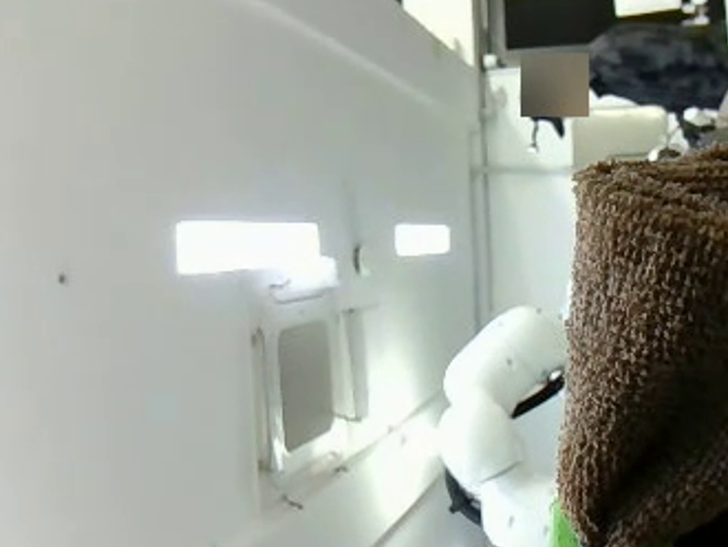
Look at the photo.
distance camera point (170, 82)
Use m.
About 2.620 meters from the camera.
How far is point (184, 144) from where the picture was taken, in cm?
Approximately 269.3 centimeters.
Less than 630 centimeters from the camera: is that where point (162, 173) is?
Yep
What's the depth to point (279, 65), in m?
Point (279, 65) sits about 3.324 meters away.
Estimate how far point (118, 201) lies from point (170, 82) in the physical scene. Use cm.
Roughly 50.5 centimeters in a straight line.
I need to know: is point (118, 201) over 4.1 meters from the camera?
Nope
